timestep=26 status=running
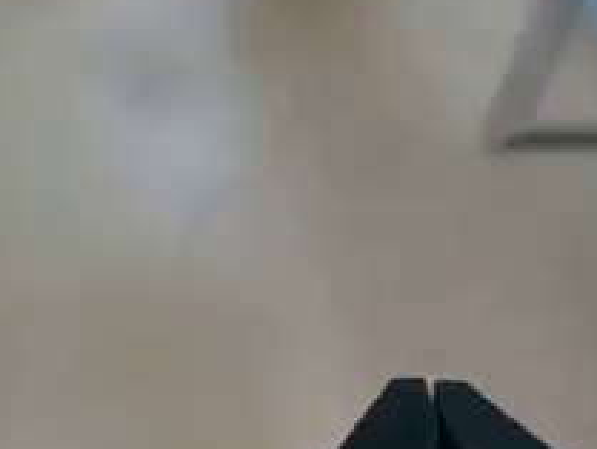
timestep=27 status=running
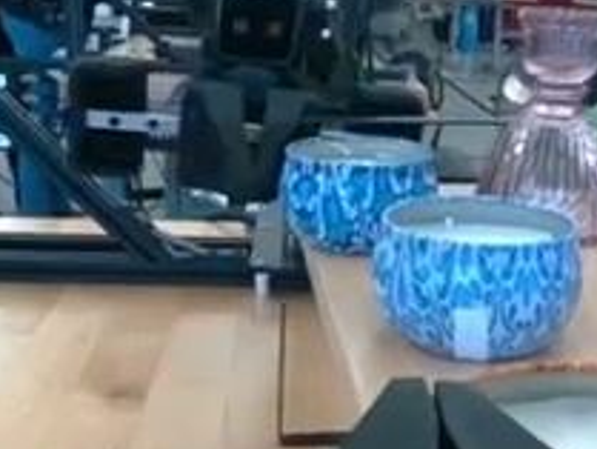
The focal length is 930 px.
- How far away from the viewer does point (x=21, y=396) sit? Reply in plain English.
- Relative to the camera, point (x=21, y=396) sits at a depth of 558 millimetres.
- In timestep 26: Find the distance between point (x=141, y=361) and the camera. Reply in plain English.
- The depth at point (x=141, y=361) is 324 millimetres.
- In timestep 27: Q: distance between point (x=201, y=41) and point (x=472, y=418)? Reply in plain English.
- The real-world distance between point (x=201, y=41) and point (x=472, y=418) is approximately 444 millimetres.
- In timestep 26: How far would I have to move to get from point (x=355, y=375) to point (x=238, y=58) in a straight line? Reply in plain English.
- Between point (x=355, y=375) and point (x=238, y=58), the distance is 197 millimetres.
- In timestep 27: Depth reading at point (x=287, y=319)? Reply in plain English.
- The distance from the camera to point (x=287, y=319) is 684 millimetres.
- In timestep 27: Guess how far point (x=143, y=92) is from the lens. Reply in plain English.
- Seen from the camera, point (x=143, y=92) lies at a depth of 500 millimetres.
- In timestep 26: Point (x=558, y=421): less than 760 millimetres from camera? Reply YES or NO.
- YES
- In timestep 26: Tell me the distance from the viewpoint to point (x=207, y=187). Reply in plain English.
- Point (x=207, y=187) sits 394 millimetres from the camera.
